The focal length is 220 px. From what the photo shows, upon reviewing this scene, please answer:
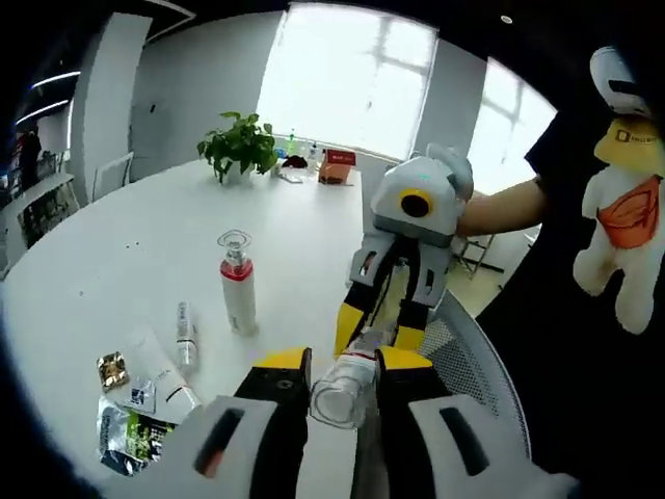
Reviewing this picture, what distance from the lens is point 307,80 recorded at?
1.873 meters

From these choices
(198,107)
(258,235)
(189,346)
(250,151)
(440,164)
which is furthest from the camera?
(198,107)

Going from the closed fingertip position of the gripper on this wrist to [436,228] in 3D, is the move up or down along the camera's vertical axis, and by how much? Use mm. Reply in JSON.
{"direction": "up", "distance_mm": 68}

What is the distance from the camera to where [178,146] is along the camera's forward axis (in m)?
2.110

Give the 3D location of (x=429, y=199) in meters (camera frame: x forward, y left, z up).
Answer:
(0.154, -0.070, 0.038)

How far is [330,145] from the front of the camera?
7.199 ft

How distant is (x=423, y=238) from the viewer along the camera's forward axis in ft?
0.629

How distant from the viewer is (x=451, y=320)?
248mm

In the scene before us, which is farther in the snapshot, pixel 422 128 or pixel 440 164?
pixel 422 128

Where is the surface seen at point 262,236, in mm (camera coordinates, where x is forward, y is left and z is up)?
(590, 211, 35)

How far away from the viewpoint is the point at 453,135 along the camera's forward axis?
1.996 m

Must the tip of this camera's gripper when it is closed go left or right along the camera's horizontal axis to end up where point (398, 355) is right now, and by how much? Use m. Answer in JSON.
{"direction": "right", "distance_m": 0.032}

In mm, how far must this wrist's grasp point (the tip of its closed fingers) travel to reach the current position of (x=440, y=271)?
113

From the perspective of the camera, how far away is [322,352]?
0.325m

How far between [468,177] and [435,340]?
21.2 centimetres

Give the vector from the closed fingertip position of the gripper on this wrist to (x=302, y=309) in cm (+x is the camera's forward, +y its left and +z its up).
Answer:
(27.5, 6.3, -6.2)

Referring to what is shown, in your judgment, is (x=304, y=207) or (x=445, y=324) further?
(x=304, y=207)

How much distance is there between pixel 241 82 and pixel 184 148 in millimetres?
1130

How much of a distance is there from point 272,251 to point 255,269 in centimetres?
8.9

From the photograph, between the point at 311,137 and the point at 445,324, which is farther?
the point at 311,137

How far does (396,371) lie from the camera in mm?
80

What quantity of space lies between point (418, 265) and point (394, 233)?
3.8cm

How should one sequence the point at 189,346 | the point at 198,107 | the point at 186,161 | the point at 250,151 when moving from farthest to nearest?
the point at 186,161 → the point at 198,107 → the point at 250,151 → the point at 189,346

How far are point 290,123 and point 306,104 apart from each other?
0.278 m

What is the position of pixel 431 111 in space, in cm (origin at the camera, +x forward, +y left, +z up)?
(190.4, -102.9, 150.3)

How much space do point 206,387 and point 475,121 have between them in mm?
2959

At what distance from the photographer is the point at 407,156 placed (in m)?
2.207
